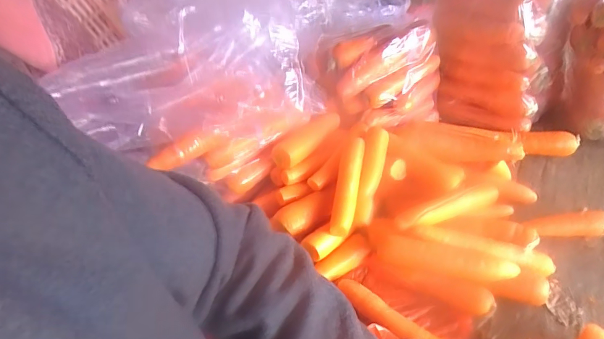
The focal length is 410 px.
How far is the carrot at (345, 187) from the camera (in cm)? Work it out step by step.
Edges: (355, 137), (338, 236)
True size ≈ 16.1 cm
Apparent size = √((355 − 338)² + (236 − 137)²) = 100 px
Distance = focal length × true size ÷ apparent size = 410 × 16.1 ÷ 100 = 66.0 cm
